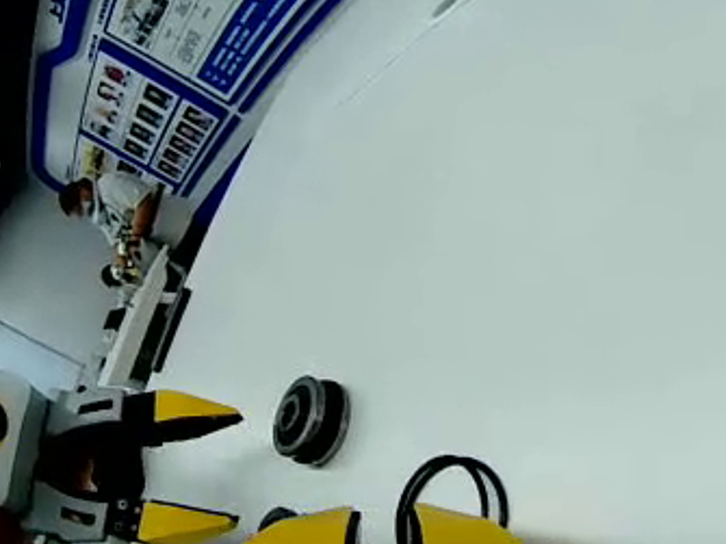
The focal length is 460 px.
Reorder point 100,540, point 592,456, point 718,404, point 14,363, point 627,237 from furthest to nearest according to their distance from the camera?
point 14,363
point 100,540
point 627,237
point 592,456
point 718,404

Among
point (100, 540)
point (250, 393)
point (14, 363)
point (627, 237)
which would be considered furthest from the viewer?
point (14, 363)

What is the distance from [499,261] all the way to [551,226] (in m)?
0.026

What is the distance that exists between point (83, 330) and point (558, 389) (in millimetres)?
4608

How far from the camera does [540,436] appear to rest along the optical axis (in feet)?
0.400

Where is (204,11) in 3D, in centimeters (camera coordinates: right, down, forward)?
(-89.1, -145.4, 216.0)

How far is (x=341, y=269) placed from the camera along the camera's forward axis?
11.48 inches

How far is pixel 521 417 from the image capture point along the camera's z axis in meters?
0.131

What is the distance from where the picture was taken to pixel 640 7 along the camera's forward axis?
0.167 m

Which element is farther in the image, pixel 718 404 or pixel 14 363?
pixel 14 363

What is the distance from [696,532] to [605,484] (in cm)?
3.0

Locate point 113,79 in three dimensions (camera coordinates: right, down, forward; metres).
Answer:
(-1.726, -1.344, 2.639)

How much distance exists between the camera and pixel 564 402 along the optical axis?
121 millimetres

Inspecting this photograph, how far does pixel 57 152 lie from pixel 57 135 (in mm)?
265

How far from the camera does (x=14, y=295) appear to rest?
11.483 ft

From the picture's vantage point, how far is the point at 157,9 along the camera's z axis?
84.54 inches

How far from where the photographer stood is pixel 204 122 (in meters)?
2.911

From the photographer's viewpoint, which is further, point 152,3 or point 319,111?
point 152,3

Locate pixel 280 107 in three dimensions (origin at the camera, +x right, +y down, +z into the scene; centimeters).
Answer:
(-17.8, -35.4, 93.4)

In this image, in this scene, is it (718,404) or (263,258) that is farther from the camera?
(263,258)

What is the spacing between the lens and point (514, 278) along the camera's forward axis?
16.4cm

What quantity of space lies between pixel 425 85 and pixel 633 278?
259 millimetres

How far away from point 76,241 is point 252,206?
4.276 m
